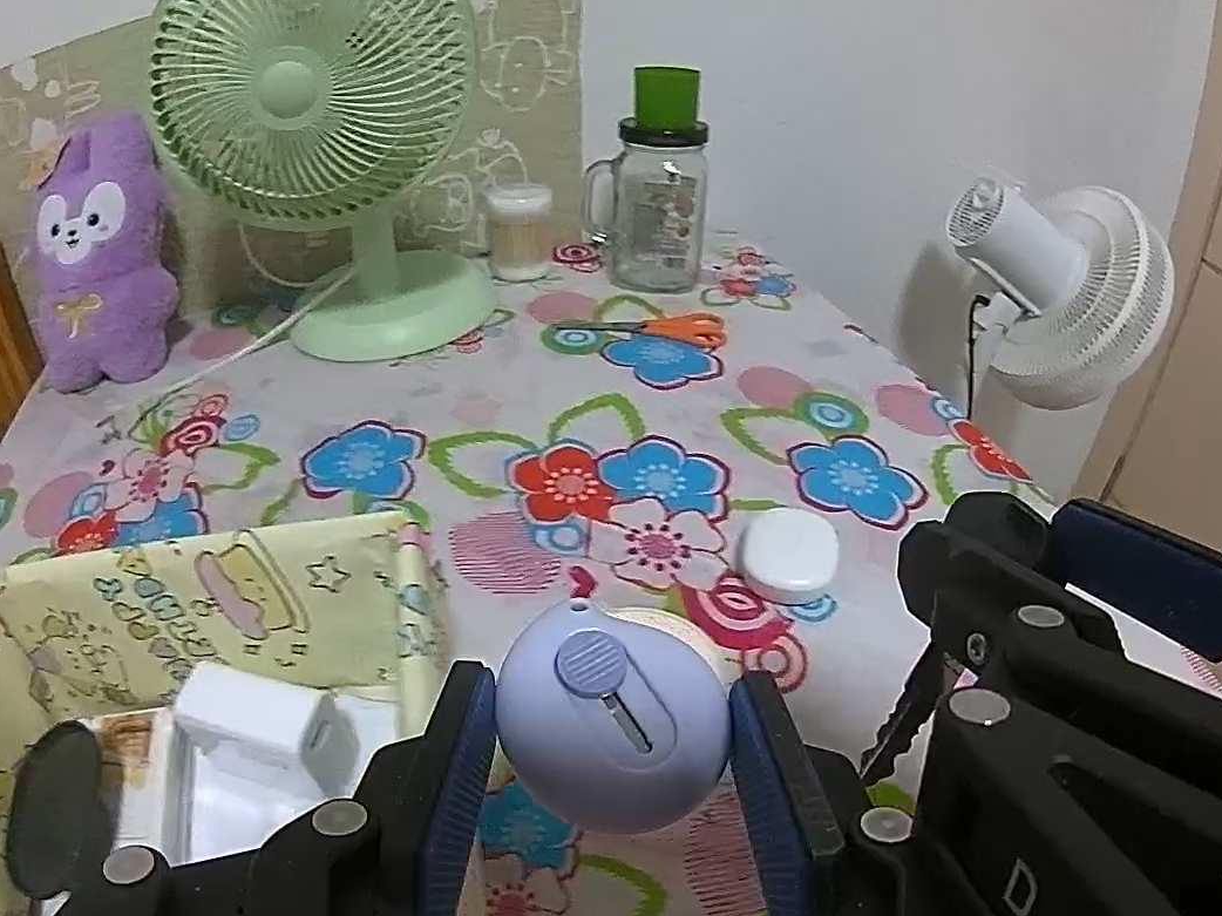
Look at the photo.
Someone behind the camera is looking at the green fan. Which way should they turn their head to see the round lilac gadget, right or left?
1: right
2: left

1

Which image direction, right or left, takes a centred tool away from the green fan?
1: left
2: right

2

